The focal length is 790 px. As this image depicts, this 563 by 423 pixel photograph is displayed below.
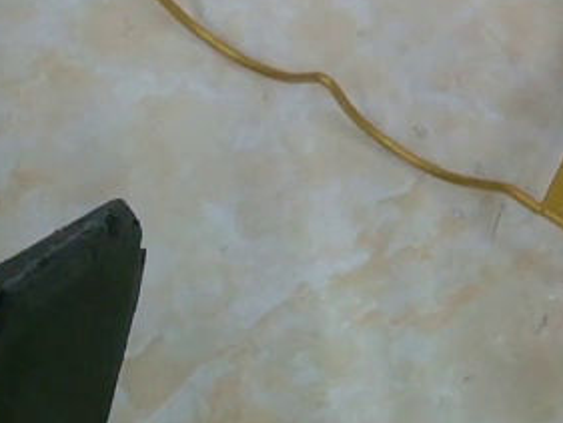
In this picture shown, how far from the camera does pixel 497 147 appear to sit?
1.326ft

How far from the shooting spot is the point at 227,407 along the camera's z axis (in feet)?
1.225

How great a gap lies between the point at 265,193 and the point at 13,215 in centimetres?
11.9

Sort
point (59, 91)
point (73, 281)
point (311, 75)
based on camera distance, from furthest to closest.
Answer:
point (59, 91)
point (311, 75)
point (73, 281)

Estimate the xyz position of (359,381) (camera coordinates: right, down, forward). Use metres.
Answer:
(0.038, 0.079, 0.378)

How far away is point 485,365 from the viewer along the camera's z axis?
15.02 inches

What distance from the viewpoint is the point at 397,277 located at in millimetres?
388

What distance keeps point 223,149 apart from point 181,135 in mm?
22

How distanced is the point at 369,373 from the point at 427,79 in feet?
0.506

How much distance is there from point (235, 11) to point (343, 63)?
64 mm

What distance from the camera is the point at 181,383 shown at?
37.5 cm

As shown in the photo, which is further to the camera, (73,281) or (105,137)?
(105,137)

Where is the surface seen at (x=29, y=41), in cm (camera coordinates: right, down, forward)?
(-12.7, -8.7, 40.5)

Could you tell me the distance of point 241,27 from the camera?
41.2 cm

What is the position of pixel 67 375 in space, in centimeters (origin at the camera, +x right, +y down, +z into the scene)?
(-3.1, 2.3, 12.1)

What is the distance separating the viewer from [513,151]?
1.326 feet

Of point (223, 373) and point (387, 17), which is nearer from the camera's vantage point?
point (223, 373)

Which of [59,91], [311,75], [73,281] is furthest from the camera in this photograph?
[59,91]

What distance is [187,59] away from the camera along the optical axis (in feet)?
1.333

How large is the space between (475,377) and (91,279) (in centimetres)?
28.8

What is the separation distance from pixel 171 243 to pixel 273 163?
0.207 ft

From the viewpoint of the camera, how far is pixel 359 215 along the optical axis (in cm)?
39.4
